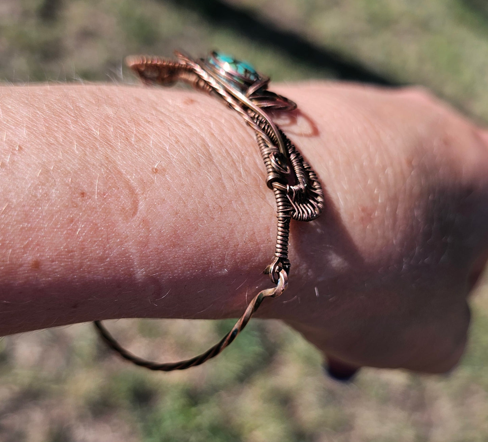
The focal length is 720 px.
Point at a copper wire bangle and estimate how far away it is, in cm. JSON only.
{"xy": [274, 156], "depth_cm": 13.6}
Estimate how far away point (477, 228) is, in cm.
16.8
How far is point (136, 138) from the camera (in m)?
0.134
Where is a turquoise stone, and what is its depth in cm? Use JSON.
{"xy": [233, 66], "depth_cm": 15.0}
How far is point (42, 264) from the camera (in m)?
0.121
